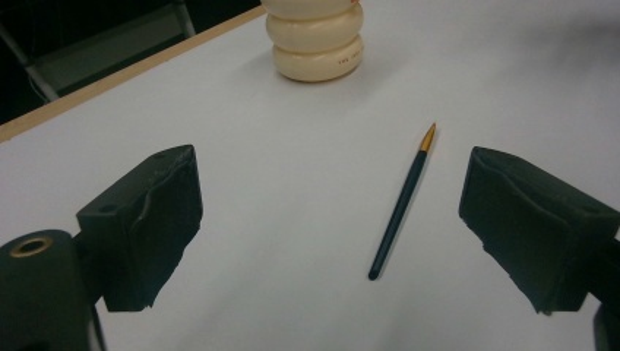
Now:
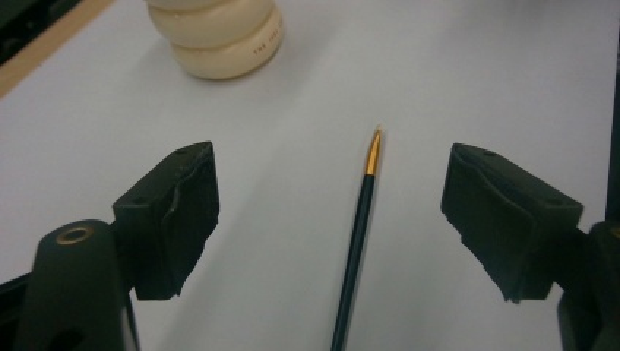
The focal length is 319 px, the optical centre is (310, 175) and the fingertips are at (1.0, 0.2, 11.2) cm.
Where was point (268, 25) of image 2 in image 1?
[353, 45]
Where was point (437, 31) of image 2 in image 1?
[494, 68]
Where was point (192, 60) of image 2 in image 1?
[287, 62]
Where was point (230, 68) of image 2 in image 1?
[316, 71]
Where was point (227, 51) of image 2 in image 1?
[316, 59]
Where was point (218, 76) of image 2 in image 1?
[305, 79]
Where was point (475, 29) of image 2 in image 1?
[528, 70]
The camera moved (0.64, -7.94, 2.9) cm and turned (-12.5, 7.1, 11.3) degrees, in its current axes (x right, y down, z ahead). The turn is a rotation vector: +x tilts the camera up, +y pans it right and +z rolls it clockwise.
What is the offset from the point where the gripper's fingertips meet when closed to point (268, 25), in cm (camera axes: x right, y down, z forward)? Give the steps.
Match in image 1: (353, 45)
Lens distortion: small
With the camera's turn undone = (353, 45) rotated by (12.5, -7.1, -11.3) degrees = (279, -47)
Shift in y = -47 - 25 = -72 px
Pixels from centre = -47 - 175 = -222 px
Depth = (focal length * move down - pixels from centre * move ahead) / shift = (319 * (-7.94) - (-222) * 2.9) / (-72) = (-2532.86 - (-643.8)) / (-72) = -1889.06 / (-72) = 26.2 cm
Right of the camera = (x - centre x) * depth / focal length = (268 - 310) * 26.2 / 319 = -3.4 cm
Down from the camera = (y - centre y) * depth / focal length = (25 - 175) * 26.2 / 319 = -12.3 cm
From the fingertips = (right, down, depth) - fingertips = (-3.4, -12.3, 26.2) - (1.0, 0.2, 11.2) = (-4.4, -12.5, 15.0) cm
Would closing now pinch that exact spot? no
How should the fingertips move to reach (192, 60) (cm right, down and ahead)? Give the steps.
Match in image 1: (287, 62)
Lens distortion: small
With the camera's turn undone = (287, 62) rotated by (12.5, -7.1, -11.3) degrees = (210, -16)
Shift in y = -16 - 60 = -76 px
Pixels from centre = -16 - 175 = -191 px
Depth = (focal length * move down - pixels from centre * move ahead) / shift = (319 * (-7.94) - (-191) * 2.9) / (-76) = (-2532.86 - (-553.9)) / (-76) = -1978.96 / (-76) = 26.0 cm
Right of the camera = (x - centre x) * depth / focal length = (192 - 310) * 26.0 / 319 = -9.6 cm
Down from the camera = (y - centre y) * depth / focal length = (60 - 175) * 26.0 / 319 = -9.4 cm
From the fingertips = (right, down, depth) - fingertips = (-9.6, -9.4, 26.0) - (1.0, 0.2, 11.2) = (-10.6, -9.6, 14.8) cm
Would closing now pinch that exact spot? no
